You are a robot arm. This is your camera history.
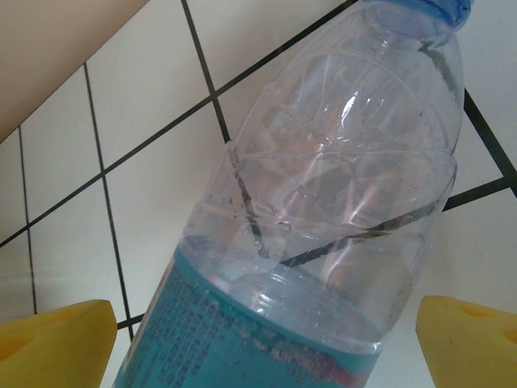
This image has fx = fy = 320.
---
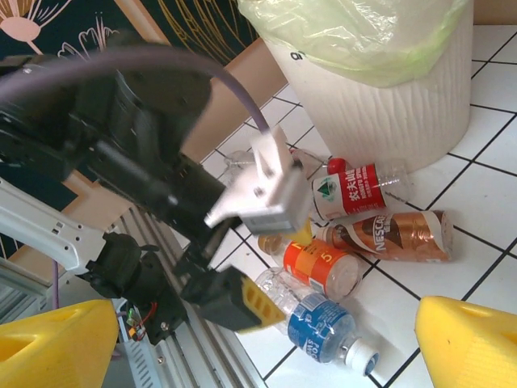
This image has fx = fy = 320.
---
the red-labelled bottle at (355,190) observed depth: 42.8 centimeters
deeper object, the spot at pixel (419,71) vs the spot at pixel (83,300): The spot at pixel (83,300)
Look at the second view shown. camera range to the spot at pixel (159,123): 18.7 centimeters
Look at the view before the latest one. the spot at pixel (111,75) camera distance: 22.7 centimeters
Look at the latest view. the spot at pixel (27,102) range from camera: 20.8 centimeters
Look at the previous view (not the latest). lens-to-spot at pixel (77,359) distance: 7.6 centimeters
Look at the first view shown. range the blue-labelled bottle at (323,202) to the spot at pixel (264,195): 2.8 centimeters
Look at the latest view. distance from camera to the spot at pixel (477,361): 6.8 centimeters
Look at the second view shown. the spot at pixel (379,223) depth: 37.7 centimeters
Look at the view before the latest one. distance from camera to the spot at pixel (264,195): 14.4 centimeters
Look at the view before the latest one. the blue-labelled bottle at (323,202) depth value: 13.0 centimeters
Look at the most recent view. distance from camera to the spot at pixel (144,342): 51.7 centimeters
